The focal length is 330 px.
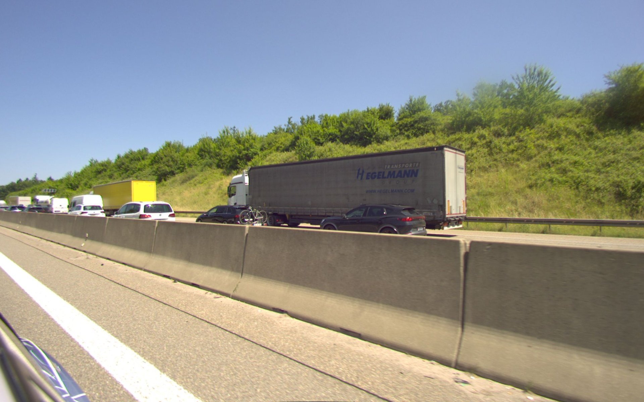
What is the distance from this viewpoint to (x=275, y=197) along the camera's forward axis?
69.1ft

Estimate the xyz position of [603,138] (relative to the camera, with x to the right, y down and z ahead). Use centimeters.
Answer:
(2013, -418, 2351)

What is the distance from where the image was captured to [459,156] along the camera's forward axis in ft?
45.1

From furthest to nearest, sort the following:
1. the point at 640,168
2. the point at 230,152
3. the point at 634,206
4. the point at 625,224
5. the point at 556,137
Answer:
the point at 230,152 > the point at 556,137 > the point at 640,168 > the point at 634,206 > the point at 625,224

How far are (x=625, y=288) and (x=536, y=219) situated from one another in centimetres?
1729

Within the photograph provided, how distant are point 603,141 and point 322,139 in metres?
31.7

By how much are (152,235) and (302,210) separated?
11998mm

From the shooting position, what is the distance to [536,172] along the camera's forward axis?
24.3 meters

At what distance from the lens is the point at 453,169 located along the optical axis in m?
13.7

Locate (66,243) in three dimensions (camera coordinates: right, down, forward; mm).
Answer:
(-9267, 1583, 12372)

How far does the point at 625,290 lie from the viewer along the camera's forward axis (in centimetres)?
244

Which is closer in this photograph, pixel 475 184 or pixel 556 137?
pixel 475 184

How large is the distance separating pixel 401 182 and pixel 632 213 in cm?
1293

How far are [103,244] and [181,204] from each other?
43.8 meters

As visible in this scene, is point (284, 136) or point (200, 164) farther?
point (200, 164)

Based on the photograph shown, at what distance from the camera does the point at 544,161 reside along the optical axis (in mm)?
24738

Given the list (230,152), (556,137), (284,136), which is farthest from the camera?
(230,152)

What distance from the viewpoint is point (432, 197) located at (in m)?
14.3

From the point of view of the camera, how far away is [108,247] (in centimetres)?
969

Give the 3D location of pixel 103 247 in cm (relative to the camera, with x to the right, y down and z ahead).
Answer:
(-637, 138, 996)

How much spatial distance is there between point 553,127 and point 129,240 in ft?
103

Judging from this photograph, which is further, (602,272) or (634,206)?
(634,206)

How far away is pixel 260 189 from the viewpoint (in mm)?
21955
